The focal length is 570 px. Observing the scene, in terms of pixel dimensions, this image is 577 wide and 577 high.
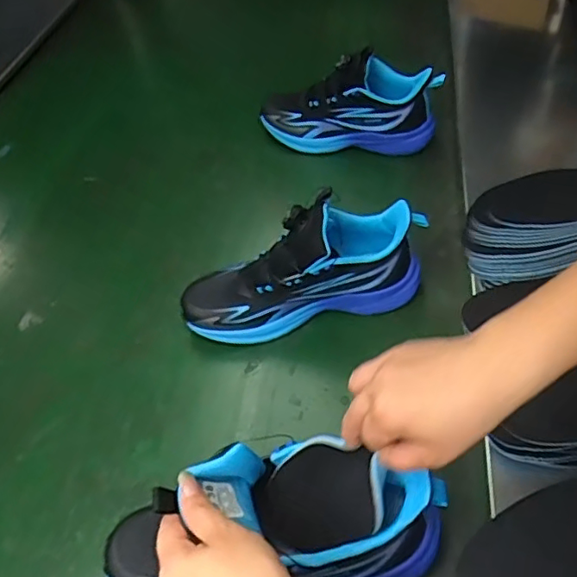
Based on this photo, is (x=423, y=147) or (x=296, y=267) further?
(x=423, y=147)

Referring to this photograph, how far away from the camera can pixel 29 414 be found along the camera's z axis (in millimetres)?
620

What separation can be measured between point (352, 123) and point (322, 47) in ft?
1.942

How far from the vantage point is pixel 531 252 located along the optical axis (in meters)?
0.532

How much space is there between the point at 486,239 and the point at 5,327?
21.42 inches

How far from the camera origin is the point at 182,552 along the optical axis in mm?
356

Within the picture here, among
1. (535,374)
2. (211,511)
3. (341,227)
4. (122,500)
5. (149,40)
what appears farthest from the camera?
(149,40)

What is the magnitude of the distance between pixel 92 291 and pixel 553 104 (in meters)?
1.019

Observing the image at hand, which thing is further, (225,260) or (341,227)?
(225,260)

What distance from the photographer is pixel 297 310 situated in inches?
24.29

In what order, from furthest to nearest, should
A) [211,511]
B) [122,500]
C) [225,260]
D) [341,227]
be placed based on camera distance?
[225,260] → [341,227] → [122,500] → [211,511]

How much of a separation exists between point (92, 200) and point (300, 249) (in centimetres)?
41.5

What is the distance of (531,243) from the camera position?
526 mm

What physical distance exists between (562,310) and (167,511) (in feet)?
0.917

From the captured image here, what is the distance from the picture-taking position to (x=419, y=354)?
0.337m

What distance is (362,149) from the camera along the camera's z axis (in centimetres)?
80.5

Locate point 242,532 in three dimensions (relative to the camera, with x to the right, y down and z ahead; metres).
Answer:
(-0.025, 0.143, 0.358)

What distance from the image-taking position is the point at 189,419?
1.941 feet

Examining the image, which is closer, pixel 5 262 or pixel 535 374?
pixel 535 374

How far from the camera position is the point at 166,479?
56.2cm

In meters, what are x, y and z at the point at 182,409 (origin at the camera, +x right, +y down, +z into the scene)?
(-0.102, 0.118, 0.598)

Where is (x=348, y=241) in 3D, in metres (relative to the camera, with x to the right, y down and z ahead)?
(0.069, -0.054, 0.643)

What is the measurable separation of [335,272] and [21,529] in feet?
1.177
